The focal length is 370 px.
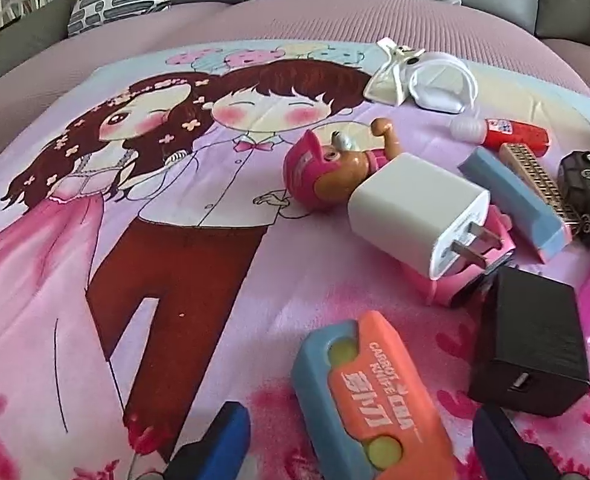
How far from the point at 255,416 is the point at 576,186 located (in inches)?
8.38

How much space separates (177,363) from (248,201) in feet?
0.320

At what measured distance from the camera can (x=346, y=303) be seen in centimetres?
15.3

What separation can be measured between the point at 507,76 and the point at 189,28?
52.6 centimetres

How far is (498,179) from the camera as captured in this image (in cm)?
16.2

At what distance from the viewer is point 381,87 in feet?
0.888

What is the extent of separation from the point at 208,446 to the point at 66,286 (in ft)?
0.442

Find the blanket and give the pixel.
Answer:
(27, 355)

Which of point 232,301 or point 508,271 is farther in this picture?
point 232,301

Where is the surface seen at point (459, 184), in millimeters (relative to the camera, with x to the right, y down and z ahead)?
(64, -24, 136)

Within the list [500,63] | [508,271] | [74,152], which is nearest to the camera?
[508,271]

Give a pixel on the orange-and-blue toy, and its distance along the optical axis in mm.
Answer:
(369, 419), 100 mm

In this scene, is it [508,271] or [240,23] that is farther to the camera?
[240,23]

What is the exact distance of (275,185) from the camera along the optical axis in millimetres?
213

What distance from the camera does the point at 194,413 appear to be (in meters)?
0.124

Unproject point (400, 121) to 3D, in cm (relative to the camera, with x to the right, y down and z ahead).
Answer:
(7.3, -9.0, 25.7)

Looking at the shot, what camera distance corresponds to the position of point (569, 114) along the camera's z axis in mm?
281

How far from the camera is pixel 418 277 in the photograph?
0.486 feet

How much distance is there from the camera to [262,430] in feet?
0.387
